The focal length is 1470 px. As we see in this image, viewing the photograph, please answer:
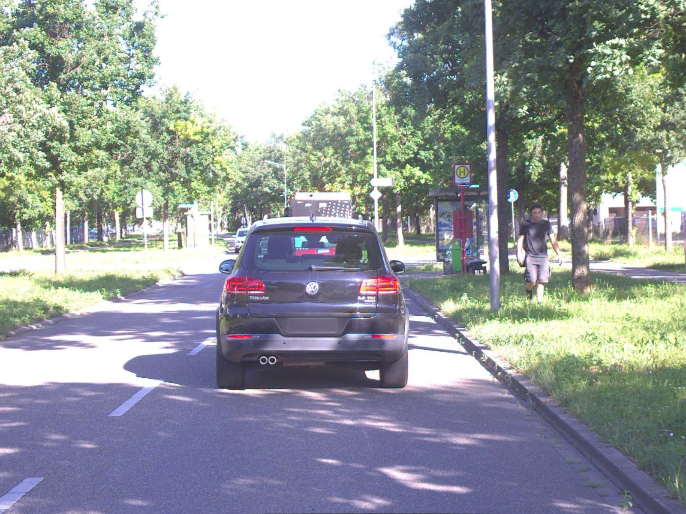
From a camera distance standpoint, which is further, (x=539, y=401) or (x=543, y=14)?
(x=543, y=14)

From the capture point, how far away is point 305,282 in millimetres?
12986

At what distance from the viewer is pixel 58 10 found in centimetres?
4171

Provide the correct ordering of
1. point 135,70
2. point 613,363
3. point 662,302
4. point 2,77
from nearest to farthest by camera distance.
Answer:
point 613,363, point 662,302, point 2,77, point 135,70

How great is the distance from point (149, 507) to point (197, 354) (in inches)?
400

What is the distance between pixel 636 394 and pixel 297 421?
2.71 meters

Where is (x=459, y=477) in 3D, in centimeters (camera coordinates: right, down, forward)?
(73, 137, 918)

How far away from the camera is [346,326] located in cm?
1307

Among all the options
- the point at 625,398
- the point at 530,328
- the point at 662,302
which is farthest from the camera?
the point at 662,302

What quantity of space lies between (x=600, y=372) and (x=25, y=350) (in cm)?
984

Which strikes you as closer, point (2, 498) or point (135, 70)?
point (2, 498)

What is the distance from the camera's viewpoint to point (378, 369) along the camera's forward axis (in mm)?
13692

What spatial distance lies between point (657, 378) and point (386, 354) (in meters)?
2.42

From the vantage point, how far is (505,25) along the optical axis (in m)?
27.4

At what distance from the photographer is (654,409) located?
34.3 feet

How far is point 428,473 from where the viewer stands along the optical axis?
9396mm

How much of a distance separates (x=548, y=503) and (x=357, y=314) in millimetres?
4950

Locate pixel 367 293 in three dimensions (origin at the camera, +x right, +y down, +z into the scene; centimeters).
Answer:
(22, 32, 1303)

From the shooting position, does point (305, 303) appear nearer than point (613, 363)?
Yes

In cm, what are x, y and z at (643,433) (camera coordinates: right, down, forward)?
(204, 119, 995)

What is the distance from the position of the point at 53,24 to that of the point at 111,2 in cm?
349

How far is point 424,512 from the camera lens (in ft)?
26.6

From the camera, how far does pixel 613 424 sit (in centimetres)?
1044
